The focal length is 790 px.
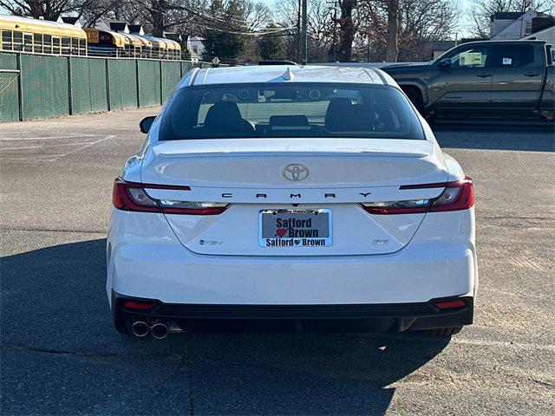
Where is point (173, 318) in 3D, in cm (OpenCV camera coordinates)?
(-51, 54, 384)

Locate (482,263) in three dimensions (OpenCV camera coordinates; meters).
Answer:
(1.74, 0.47, 6.68)

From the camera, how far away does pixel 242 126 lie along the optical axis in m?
4.68

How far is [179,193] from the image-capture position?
3.78 m

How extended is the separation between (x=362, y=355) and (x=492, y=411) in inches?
37.0

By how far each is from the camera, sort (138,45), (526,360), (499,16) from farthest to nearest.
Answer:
(499,16) → (138,45) → (526,360)

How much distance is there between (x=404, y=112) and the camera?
4859mm

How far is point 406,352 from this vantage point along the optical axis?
15.2ft

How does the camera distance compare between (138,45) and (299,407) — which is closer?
(299,407)

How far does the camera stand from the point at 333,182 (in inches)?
148

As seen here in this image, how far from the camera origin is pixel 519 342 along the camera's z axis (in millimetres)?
4777

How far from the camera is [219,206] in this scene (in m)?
3.76

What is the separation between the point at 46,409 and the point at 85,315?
55.1 inches

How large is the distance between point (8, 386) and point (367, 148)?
222cm

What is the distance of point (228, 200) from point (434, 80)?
52.5 ft

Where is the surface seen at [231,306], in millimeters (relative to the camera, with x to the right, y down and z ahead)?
(-222, 470, 3762)

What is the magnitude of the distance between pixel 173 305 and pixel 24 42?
2632cm

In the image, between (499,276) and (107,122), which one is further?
(107,122)

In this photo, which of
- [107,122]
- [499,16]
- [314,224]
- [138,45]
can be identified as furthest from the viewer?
[499,16]

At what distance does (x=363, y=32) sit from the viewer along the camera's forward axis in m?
43.0

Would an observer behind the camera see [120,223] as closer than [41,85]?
Yes

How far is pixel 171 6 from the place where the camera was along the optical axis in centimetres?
7188

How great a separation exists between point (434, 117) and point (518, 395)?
1644 cm
